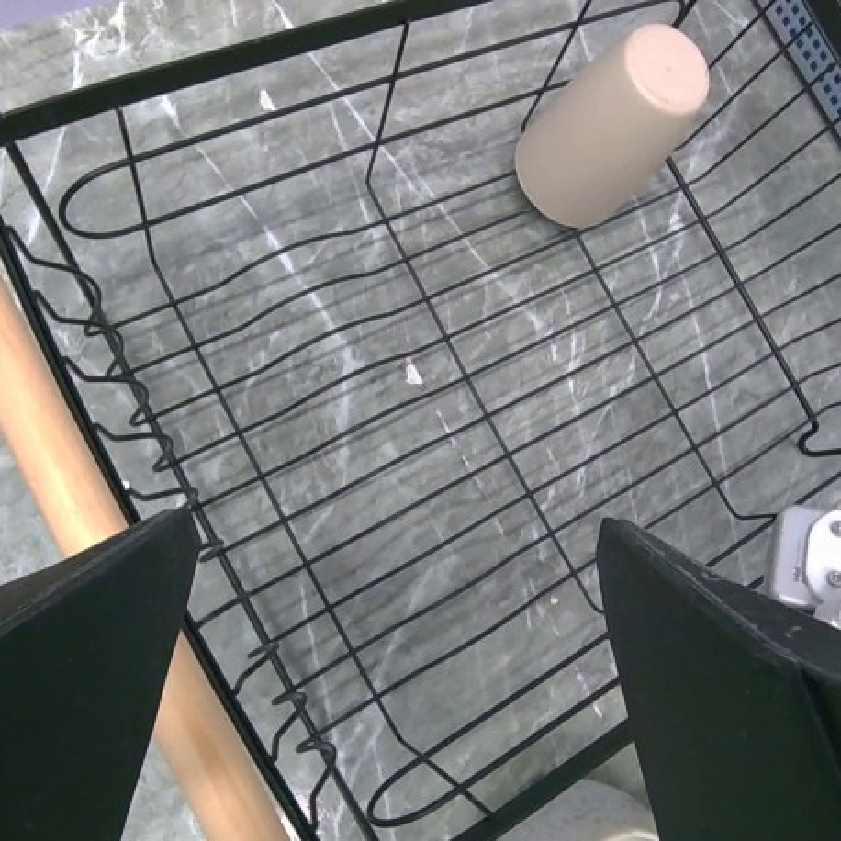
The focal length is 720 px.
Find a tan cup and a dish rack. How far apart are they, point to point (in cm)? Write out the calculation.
Tan cup: pixel (595, 145), depth ≈ 39.5 cm
Dish rack: pixel (318, 335), depth ≈ 42.9 cm
Offset across the image ≈ 18.7 cm
Depth offset = 42.9 - 39.5 = 3.4 cm
Distance = √(offset across the image² + depth offset²) = √(18.7² + 3.4²) = 19.0 cm
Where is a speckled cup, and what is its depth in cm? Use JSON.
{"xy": [592, 834], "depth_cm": 33.5}
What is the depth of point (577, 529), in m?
0.451
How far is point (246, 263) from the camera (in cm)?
42.6
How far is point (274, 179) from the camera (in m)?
0.406
